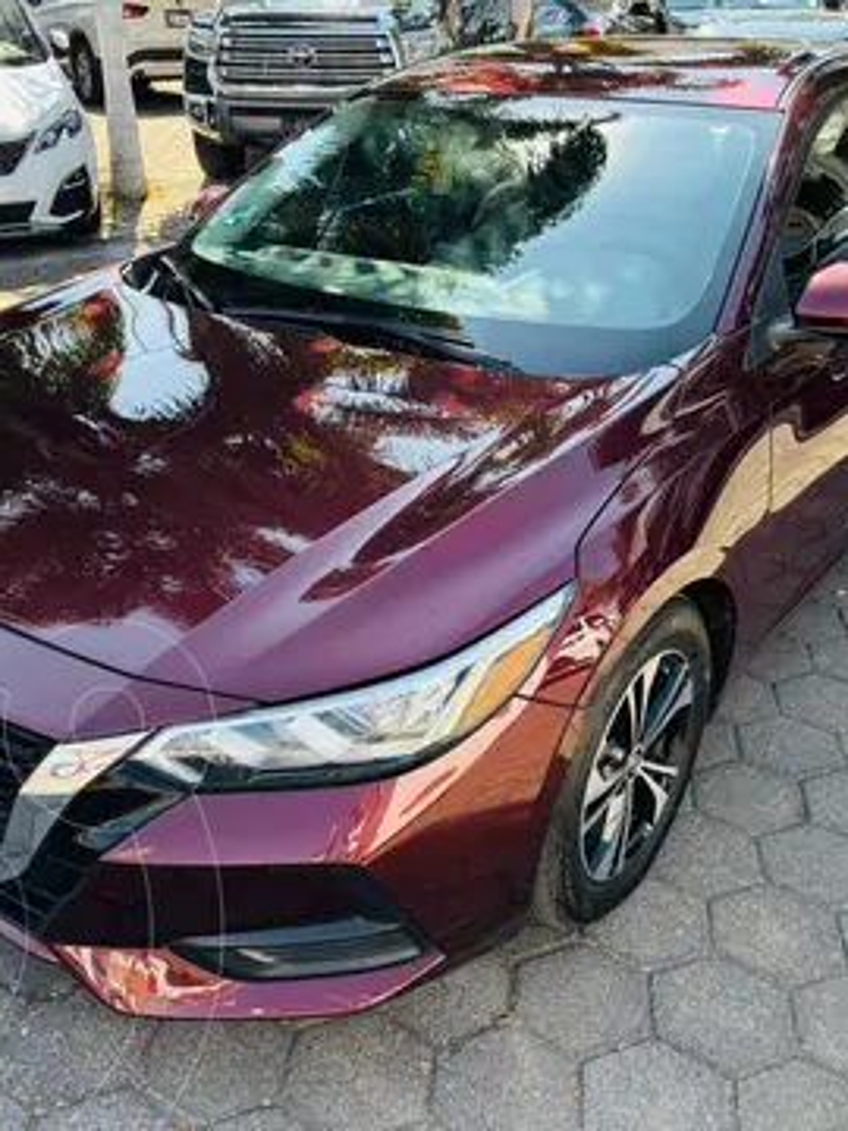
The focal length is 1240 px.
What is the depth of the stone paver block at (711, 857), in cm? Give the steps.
Opposite edges: (668, 838), (761, 881)
Actual size ≈ 22.9 cm
Size in pixels = √((761 − 668)² + (881 − 838)²) = 102 px
Depth = focal length × actual size ÷ size in pixels = 1240 × 22.9 ÷ 102 = 278.4 cm
